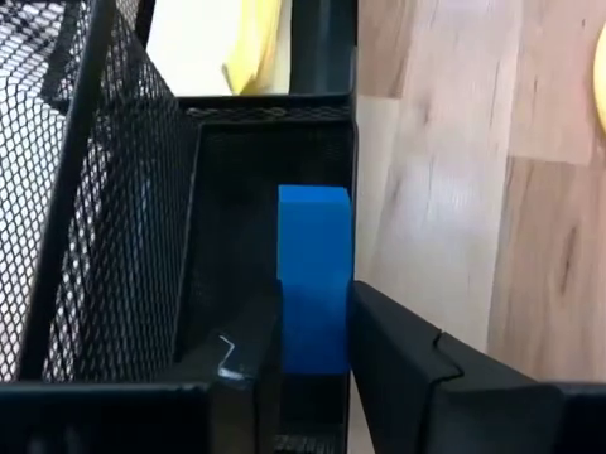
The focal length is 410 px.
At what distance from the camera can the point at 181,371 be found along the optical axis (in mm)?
60

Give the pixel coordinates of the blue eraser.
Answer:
(313, 273)

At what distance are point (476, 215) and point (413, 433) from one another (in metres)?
0.11

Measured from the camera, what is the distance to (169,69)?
193mm

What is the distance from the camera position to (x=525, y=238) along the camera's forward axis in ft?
0.51

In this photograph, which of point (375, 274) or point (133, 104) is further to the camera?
point (375, 274)

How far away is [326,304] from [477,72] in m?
0.14

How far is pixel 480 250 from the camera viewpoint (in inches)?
6.19

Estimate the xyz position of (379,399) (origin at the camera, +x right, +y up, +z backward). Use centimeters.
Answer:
(1.4, -3.3, -7.8)

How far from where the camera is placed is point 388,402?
7.4 cm

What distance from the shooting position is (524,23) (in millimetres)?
180

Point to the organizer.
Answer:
(119,216)

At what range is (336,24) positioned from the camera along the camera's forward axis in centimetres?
18.3

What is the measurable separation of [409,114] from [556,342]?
103 millimetres

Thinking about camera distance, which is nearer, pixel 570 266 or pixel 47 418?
pixel 47 418

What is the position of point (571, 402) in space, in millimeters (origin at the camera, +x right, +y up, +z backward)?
(23, -15, -36)

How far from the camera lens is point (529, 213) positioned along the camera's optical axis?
15.9 cm

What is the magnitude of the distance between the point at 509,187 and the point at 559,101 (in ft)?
0.14

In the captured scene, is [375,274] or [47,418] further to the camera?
[375,274]
